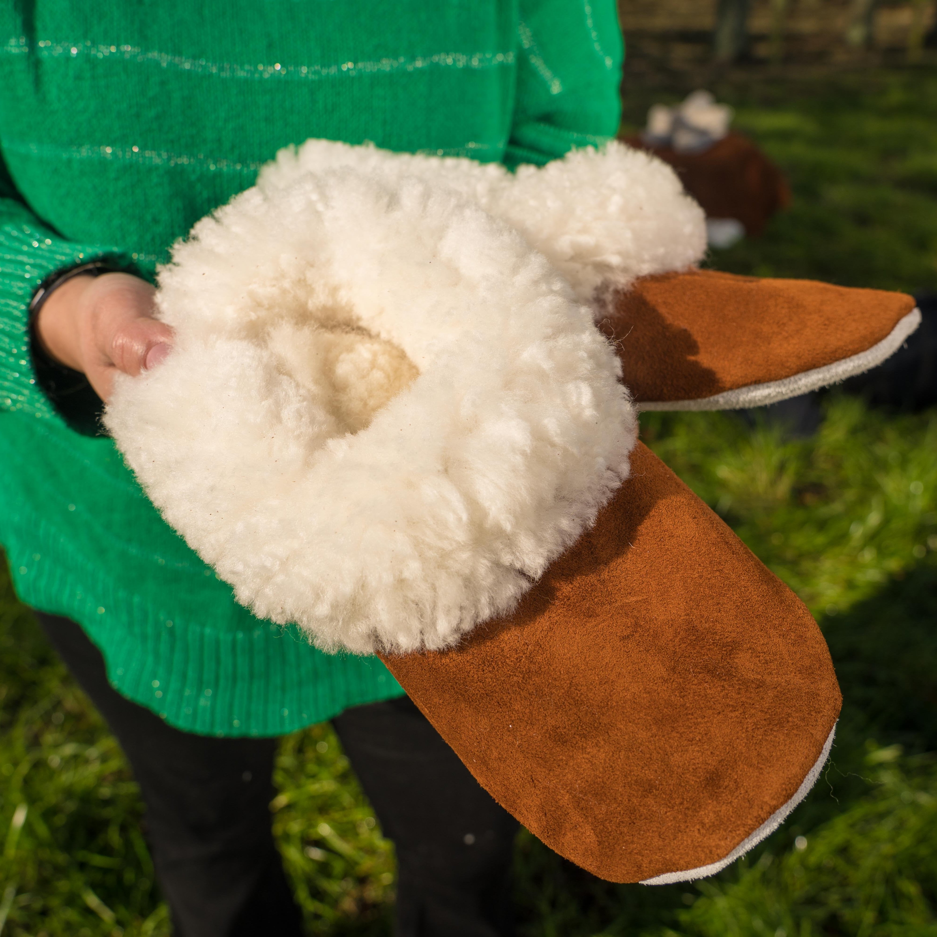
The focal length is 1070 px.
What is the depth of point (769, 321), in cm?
39.5
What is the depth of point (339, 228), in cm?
33.6
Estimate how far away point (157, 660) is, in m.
0.486
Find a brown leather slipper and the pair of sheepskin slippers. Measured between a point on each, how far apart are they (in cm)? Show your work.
Brown leather slipper: pixel (641, 694), depth ≈ 32.8 cm
Pair of sheepskin slippers: pixel (505, 478), depth ≈ 30.8 cm
Offset across the image ≈ 7.9 cm
Depth offset = 32.8 - 30.8 = 2.0 cm
Distance = √(offset across the image² + depth offset²) = √(7.9² + 2.0²) = 8.1 cm
